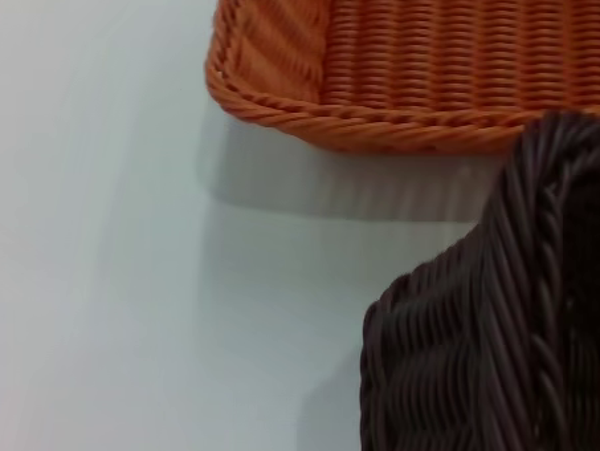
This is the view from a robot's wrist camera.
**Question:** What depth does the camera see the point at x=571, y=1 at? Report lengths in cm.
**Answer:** approx. 45.8 cm

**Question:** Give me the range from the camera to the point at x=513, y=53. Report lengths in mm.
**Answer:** approx. 452 mm

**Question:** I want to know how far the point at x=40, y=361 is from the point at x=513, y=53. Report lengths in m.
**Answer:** approx. 0.311 m

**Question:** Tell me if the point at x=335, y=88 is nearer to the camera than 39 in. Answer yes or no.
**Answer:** yes

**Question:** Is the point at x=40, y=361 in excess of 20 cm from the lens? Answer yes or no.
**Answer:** yes

